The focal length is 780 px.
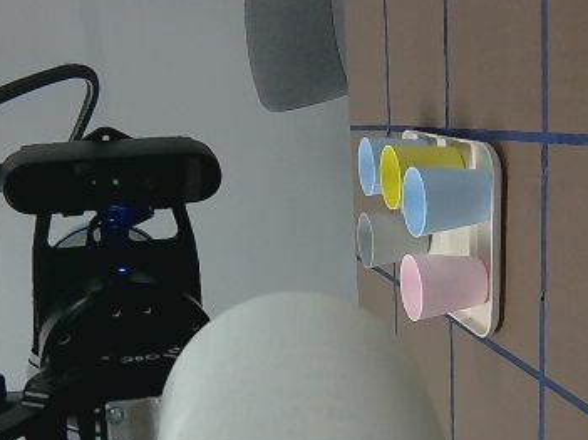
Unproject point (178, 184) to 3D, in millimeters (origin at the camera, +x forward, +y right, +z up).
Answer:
(319, -47, 14)

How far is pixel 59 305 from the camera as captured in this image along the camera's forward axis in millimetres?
319

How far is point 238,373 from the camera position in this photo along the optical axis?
164 millimetres

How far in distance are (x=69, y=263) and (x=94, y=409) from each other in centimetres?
7.7

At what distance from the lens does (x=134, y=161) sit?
0.313 metres

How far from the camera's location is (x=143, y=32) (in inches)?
84.04

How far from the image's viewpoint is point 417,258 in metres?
0.890

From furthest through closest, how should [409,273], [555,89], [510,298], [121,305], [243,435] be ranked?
[409,273]
[510,298]
[555,89]
[121,305]
[243,435]

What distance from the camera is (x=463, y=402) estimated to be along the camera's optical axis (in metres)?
0.984

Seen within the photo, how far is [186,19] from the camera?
2139 millimetres

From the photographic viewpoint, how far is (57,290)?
0.327 metres

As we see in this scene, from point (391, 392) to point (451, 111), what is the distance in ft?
2.754

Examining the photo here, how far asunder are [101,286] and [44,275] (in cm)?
3.2

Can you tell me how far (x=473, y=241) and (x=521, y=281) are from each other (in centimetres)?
9.6

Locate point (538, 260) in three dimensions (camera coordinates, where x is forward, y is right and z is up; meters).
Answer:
(0.773, 0.239, -0.040)

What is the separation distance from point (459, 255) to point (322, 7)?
1.179 meters

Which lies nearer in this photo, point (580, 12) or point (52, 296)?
point (52, 296)

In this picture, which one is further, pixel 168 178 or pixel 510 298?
pixel 510 298

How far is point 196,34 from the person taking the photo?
2145 mm

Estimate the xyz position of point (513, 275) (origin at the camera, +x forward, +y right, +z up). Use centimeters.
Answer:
(83.0, 23.1, -5.9)

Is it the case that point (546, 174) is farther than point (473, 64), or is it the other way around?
point (473, 64)

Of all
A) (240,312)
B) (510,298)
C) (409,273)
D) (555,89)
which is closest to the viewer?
(240,312)

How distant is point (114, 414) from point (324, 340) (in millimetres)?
130
